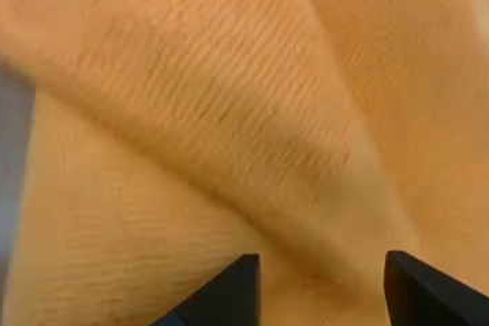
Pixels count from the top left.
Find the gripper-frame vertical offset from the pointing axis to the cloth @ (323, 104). It's 0.039 meters up.
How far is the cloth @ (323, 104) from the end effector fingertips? 0.042 meters from the fingertips.
